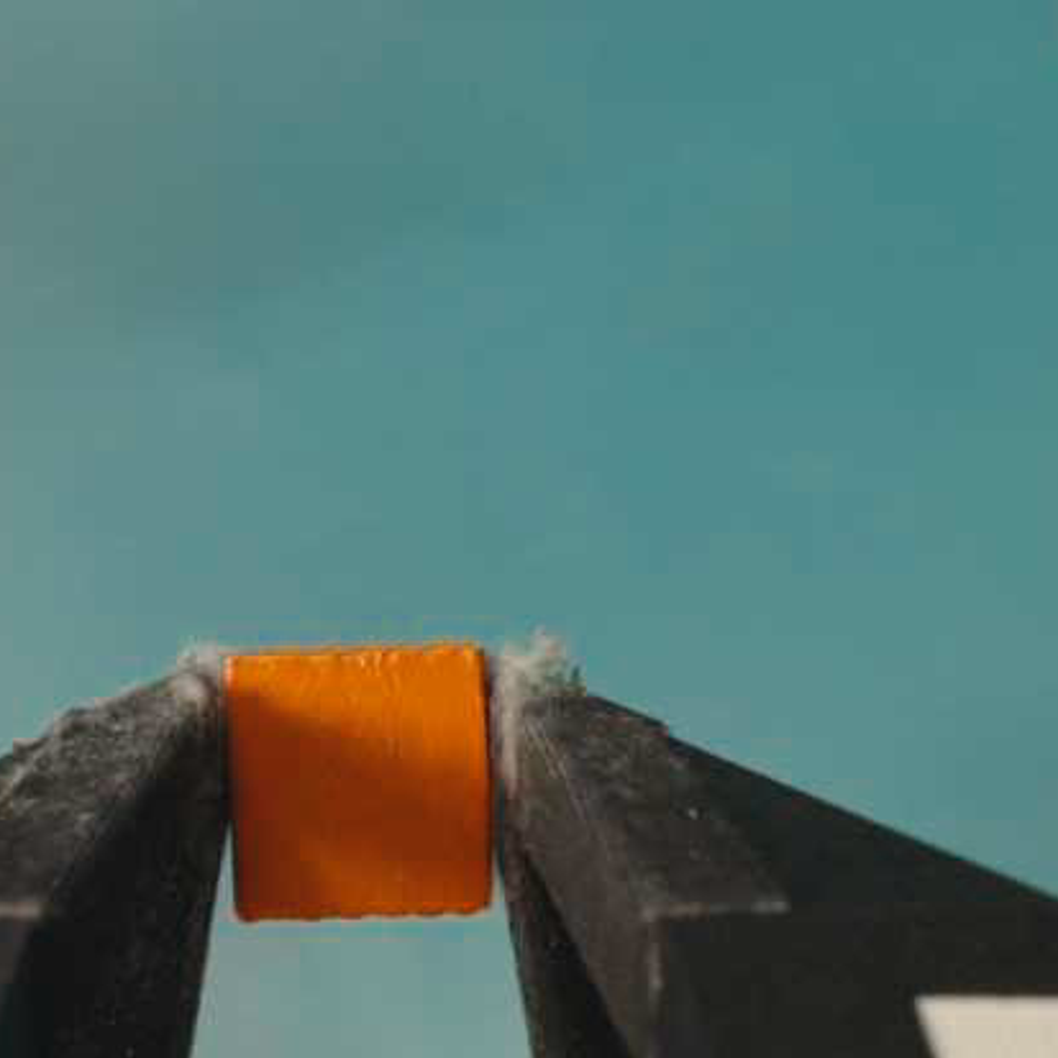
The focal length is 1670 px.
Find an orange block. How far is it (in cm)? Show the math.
Location: (359, 782)
Edge pixels: (355, 649), (363, 918)
Size in pixels = √((363 - 355)² + (918 - 649)²) = 269 px
True size ≈ 2.2 cm
Distance from the camera = focal length · true size / size in pixels = 1670 · 2.2 / 269 = 13.7 cm
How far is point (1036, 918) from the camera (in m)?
0.087
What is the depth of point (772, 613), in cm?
36.1
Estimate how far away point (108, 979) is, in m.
0.113
